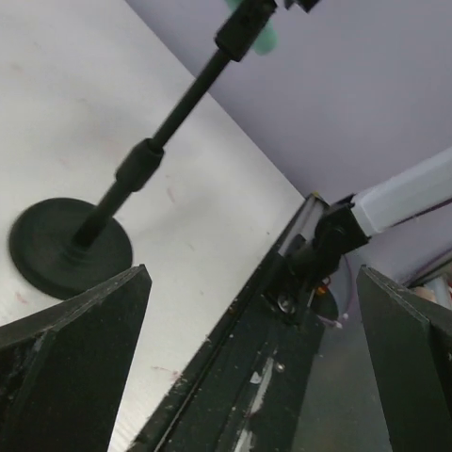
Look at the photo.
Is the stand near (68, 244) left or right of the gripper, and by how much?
17.5 cm left

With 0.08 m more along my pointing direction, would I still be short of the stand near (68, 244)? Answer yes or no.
yes

